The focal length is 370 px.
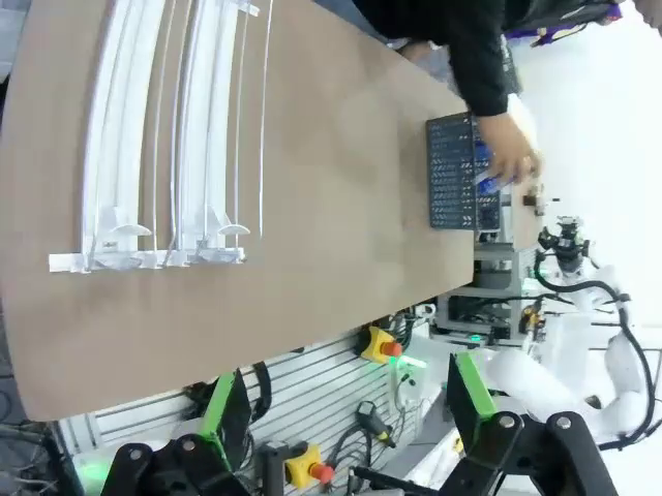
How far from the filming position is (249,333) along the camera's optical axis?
0.501 metres

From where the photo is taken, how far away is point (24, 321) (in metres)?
0.272

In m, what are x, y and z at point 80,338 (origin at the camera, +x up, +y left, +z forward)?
(-0.075, 0.269, 0.321)

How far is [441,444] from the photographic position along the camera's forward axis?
1.163m

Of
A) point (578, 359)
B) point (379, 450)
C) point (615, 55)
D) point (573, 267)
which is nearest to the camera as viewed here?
point (573, 267)

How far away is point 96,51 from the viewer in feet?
0.984

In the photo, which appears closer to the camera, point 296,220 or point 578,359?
point 296,220

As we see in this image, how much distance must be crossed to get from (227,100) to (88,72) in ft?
0.620

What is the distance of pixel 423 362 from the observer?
102.7 centimetres

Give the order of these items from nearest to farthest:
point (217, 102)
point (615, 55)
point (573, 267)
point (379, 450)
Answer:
point (217, 102), point (573, 267), point (379, 450), point (615, 55)

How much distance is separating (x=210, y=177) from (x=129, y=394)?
0.276m

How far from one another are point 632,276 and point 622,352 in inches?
155.63

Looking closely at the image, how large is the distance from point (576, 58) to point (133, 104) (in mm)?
5082

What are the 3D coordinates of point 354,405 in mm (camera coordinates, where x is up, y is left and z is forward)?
(-365, -42, 935)

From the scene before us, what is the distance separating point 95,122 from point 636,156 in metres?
4.947

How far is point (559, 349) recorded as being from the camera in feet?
7.554

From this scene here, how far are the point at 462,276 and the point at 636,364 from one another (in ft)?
1.929

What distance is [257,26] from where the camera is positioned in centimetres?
47.0

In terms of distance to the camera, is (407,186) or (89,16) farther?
(407,186)

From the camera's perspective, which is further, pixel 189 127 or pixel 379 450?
pixel 379 450

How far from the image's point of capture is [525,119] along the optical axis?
2871 mm

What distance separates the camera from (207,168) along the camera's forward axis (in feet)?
1.409

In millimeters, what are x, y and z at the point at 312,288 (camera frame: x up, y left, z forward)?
(-36, 41, 598)
